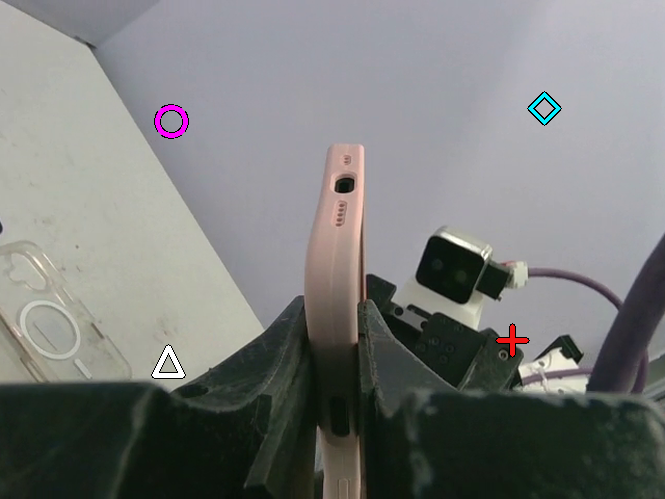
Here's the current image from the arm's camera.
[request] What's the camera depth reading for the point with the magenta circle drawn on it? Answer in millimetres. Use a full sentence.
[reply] Measured from the camera, the point with the magenta circle drawn on it is 821 mm away.
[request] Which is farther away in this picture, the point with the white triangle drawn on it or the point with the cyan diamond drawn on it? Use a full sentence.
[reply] Between the point with the white triangle drawn on it and the point with the cyan diamond drawn on it, the greater distance from the camera belongs to the point with the cyan diamond drawn on it.
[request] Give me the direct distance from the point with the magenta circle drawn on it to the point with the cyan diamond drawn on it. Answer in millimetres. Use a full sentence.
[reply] The 3D distance between the point with the magenta circle drawn on it and the point with the cyan diamond drawn on it comes to 661 mm.
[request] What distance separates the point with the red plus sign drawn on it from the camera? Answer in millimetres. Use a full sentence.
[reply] Seen from the camera, the point with the red plus sign drawn on it lies at a depth of 817 mm.
